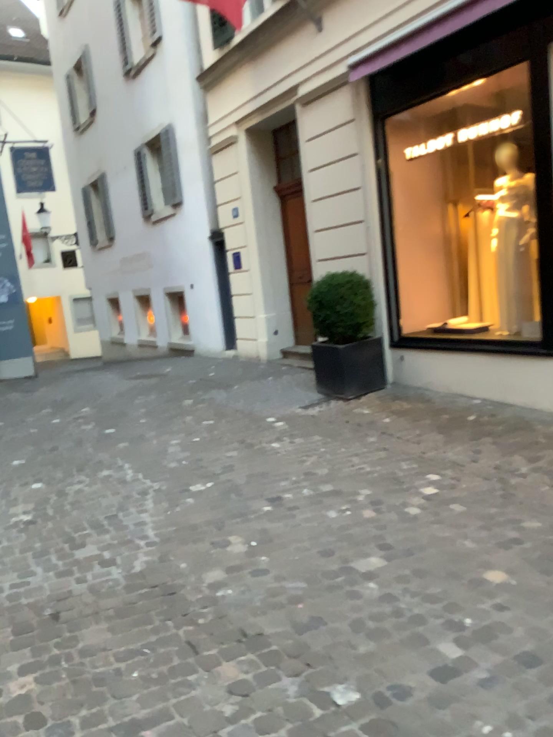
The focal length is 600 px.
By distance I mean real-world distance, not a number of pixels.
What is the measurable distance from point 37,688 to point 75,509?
69.1 inches

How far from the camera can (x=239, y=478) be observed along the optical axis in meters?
4.38

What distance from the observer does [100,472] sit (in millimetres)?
4609

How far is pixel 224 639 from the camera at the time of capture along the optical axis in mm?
2430

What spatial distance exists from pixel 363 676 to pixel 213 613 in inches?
29.1

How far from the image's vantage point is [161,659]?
7.59 feet

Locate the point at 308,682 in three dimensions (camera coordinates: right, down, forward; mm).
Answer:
(117, 1146, 2150)

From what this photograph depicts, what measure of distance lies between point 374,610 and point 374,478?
1.71 metres

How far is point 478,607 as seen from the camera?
2.59 meters

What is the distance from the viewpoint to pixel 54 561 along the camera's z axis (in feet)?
10.4

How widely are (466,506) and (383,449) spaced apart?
129 cm

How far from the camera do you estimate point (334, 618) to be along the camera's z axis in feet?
8.33

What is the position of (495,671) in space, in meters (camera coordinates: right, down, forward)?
(0.80, 1.12, 2.18)

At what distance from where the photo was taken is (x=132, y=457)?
498 centimetres

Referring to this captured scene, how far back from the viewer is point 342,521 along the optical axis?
3535mm

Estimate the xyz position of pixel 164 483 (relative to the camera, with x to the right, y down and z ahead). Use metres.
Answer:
(-0.79, 0.88, 4.31)
